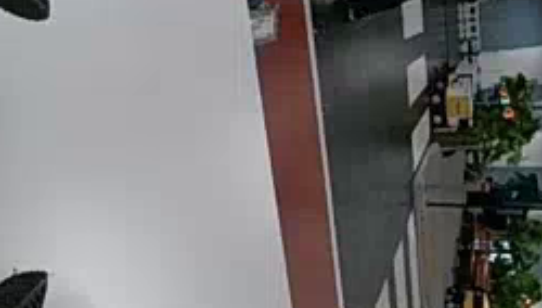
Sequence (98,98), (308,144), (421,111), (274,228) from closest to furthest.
1. (98,98)
2. (274,228)
3. (308,144)
4. (421,111)

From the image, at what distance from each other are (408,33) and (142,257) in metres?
7.015

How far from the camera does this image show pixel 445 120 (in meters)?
8.710

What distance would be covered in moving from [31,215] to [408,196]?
20.760 feet

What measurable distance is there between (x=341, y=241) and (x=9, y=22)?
3649mm

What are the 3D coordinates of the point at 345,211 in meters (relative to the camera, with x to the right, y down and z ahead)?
(0.601, 0.467, 3.884)

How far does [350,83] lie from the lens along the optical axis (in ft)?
13.576

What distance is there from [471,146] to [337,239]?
596.5 centimetres

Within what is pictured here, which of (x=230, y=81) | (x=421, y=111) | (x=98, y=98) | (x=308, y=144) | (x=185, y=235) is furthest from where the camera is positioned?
(x=421, y=111)

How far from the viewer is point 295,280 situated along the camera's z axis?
130.65 inches

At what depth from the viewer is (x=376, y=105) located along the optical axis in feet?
16.292

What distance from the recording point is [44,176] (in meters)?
0.313

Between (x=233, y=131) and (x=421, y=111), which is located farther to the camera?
(x=421, y=111)

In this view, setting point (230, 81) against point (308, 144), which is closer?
point (230, 81)

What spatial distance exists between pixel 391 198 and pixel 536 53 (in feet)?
30.287

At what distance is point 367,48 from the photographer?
184.38 inches

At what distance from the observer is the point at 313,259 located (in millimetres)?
3416

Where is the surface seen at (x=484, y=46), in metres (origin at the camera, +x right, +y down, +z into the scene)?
(5.564, -2.816, 12.591)

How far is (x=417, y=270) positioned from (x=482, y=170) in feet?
15.659

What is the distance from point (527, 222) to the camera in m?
11.682

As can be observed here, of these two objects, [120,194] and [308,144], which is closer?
[120,194]

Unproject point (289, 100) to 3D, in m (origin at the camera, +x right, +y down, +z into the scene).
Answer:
(0.117, -0.355, 3.144)

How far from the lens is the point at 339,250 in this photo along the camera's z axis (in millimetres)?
3693
